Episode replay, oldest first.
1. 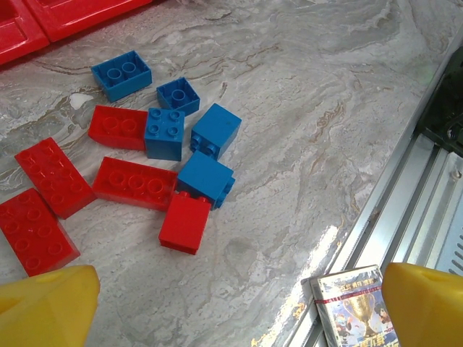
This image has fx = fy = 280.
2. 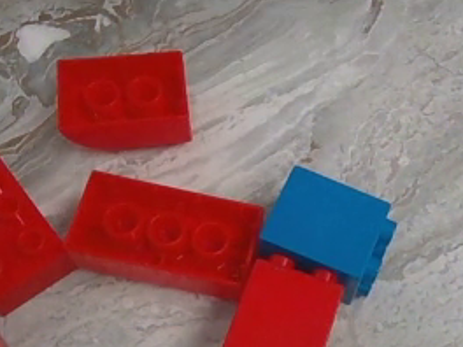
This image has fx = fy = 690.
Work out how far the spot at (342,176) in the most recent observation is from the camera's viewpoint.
28.4 centimetres
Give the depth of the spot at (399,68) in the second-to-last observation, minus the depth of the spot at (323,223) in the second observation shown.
15.2 centimetres
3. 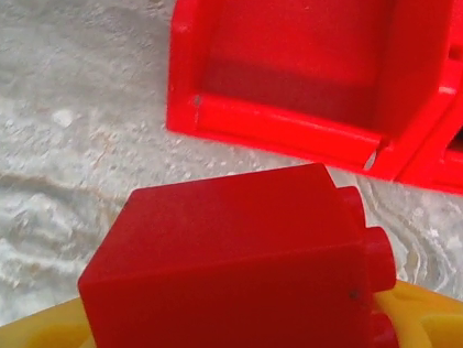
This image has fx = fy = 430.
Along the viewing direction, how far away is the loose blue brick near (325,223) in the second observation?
24.1 centimetres
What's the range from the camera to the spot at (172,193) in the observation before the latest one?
25.7 centimetres
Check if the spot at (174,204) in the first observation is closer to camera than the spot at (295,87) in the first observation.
yes
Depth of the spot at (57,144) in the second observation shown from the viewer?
29.4 centimetres
